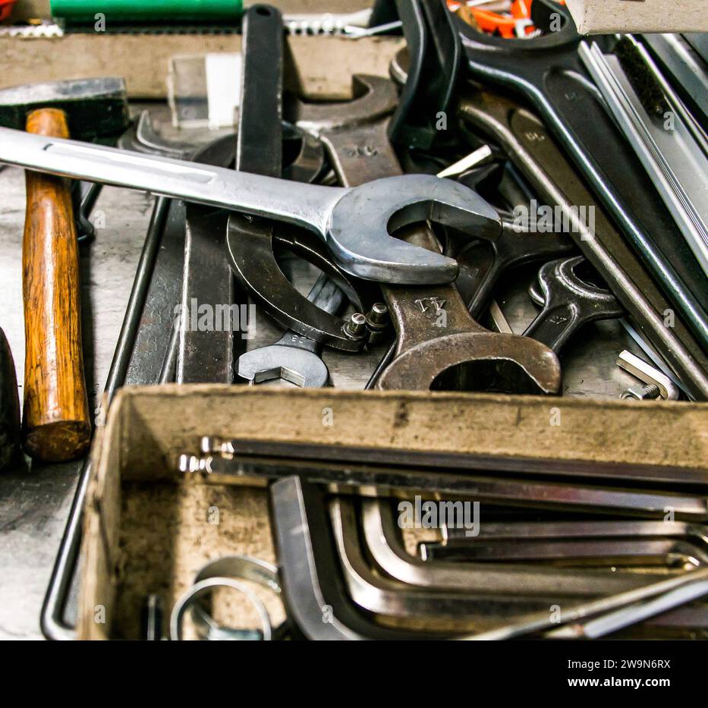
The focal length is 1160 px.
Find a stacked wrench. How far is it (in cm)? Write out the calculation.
Location: (441, 308)
Edge pixels: (330, 134), (490, 388)
Size in the image = √((490 - 330)² + (388 - 134)²) = 300 px
True size ≈ 13.9 cm
Distance = focal length × true size / size in the image = 1160 × 13.9 / 300 = 53.7 cm
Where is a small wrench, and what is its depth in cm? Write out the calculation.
Location: (294, 348)
Edge pixels: (261, 382), (341, 291)
Size in the image = √((341 - 261)² + (382 - 291)²) = 121 px
True size ≈ 5.9 cm
Distance = focal length × true size / size in the image = 1160 × 5.9 / 121 = 56.6 cm
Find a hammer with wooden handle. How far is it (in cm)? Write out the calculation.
Location: (53, 313)
Edge pixels: (44, 108), (56, 460)
Size in the image = √((56 - 44)² + (460 - 108)²) = 352 px
True size ≈ 16.8 cm
Distance = focal length × true size / size in the image = 1160 × 16.8 / 352 = 55.4 cm
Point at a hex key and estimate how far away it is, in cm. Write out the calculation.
Location: (478, 572)
Edge pixels: (366, 544), (648, 583)
Size in the image = √((648 - 366)² + (583 - 544)²) = 285 px
True size ≈ 11.7 cm
Distance = focal length × true size / size in the image = 1160 × 11.7 / 285 = 47.6 cm
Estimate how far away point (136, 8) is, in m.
0.73
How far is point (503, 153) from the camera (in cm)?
65.5
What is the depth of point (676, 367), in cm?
54.3
